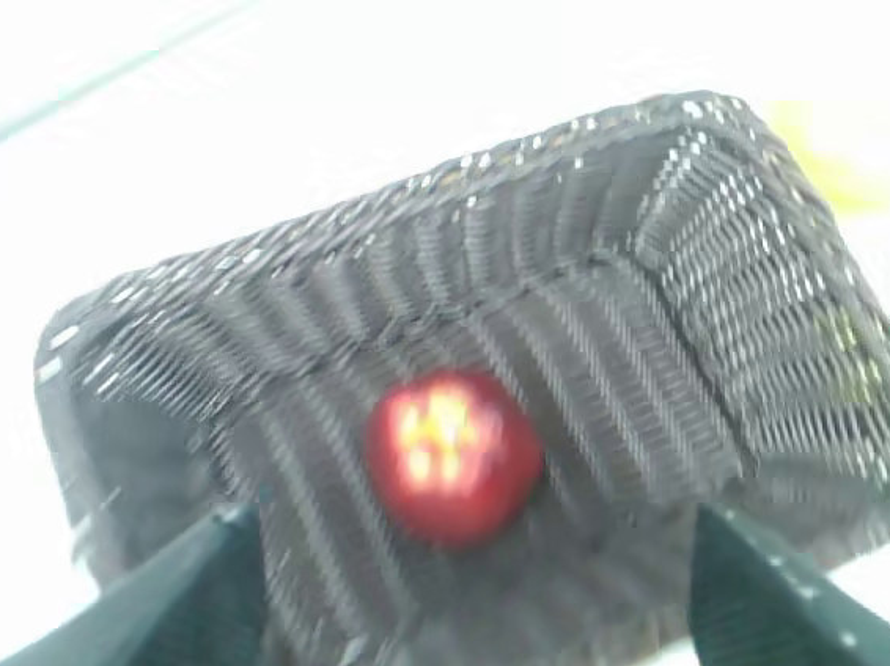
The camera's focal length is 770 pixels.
The approach depth from the fingertips to the black basket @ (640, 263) is about 0.234m.
The black basket is positioned to the gripper's right.
